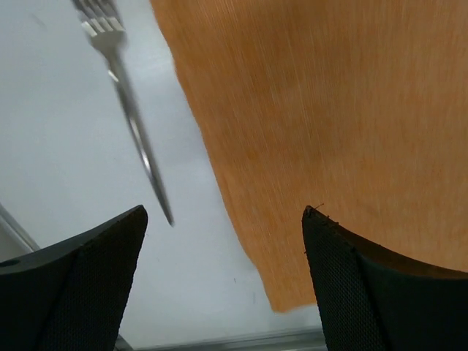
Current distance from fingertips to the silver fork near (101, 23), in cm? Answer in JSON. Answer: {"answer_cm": 15.9}
